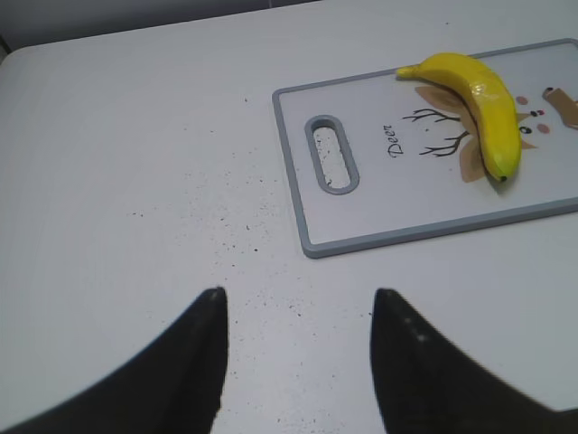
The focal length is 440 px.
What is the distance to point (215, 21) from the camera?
64.0 centimetres

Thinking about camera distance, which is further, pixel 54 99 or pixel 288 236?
pixel 54 99

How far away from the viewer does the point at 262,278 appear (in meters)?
0.382

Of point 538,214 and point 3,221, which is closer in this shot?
point 538,214

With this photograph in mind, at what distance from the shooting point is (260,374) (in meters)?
0.332

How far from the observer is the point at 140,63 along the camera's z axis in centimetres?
59.2

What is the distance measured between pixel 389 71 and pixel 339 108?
8.6 centimetres

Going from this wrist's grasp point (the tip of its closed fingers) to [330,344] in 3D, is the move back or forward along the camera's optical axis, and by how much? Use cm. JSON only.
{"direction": "forward", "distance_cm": 22.1}

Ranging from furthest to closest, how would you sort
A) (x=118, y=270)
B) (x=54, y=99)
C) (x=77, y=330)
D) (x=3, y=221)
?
1. (x=54, y=99)
2. (x=3, y=221)
3. (x=118, y=270)
4. (x=77, y=330)

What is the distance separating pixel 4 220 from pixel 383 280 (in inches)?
14.80

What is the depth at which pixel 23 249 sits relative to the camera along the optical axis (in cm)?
42.4

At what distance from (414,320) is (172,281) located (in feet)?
1.035

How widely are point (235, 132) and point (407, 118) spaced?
0.188 m

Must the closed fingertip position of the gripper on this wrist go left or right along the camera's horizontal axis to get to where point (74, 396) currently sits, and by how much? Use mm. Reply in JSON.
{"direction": "left", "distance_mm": 36}

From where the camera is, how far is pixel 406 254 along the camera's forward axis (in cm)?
38.1

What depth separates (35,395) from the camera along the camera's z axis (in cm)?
33.9

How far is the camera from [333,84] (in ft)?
1.724

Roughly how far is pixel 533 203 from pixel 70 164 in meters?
0.465

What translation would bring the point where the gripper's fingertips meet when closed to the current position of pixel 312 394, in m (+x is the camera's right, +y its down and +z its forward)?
(0.013, 0.104, 0.200)

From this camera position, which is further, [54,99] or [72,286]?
[54,99]

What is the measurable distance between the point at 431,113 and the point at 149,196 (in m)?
0.307

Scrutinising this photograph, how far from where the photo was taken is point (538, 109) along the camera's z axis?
46.2 centimetres

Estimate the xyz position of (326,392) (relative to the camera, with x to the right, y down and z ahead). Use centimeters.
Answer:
(2.5, 13.5, 32.0)

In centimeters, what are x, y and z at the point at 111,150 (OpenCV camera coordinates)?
(-20.0, -5.9, 49.5)

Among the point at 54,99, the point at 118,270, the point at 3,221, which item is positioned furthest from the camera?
the point at 54,99

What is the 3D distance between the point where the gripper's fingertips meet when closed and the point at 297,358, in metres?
0.233

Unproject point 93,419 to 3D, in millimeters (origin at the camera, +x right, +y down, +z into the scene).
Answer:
(-28, 30, 63)
